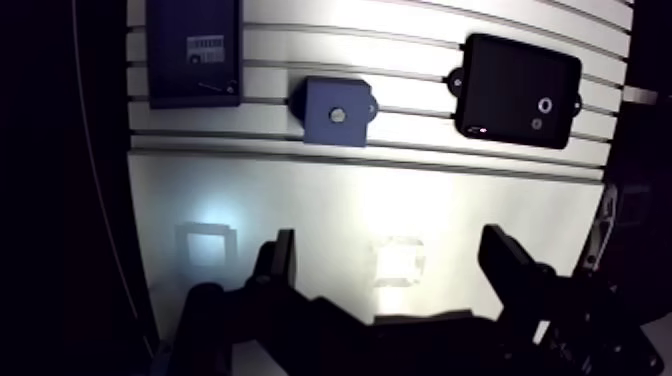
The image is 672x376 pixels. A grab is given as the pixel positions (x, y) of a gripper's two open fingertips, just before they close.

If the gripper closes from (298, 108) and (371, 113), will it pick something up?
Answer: Yes

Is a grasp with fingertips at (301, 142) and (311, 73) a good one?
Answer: Yes

